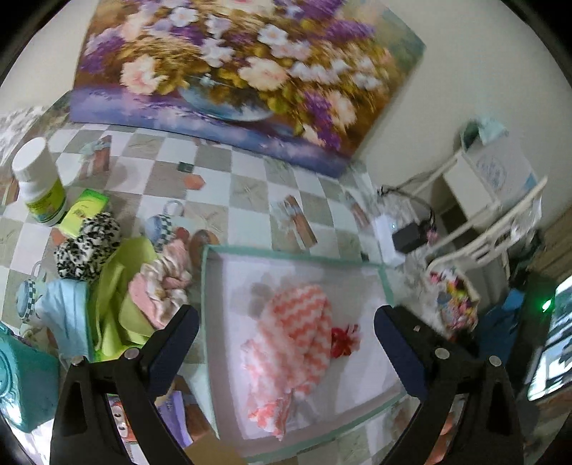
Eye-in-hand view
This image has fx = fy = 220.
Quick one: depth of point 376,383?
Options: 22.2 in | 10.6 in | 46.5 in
10.6 in
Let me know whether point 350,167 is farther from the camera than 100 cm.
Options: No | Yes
No
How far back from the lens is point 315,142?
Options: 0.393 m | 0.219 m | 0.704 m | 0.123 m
0.393 m
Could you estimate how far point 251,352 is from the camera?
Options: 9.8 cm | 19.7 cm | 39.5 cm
19.7 cm
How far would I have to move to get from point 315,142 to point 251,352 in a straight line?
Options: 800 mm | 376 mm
376 mm
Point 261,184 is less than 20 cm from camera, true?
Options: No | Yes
No
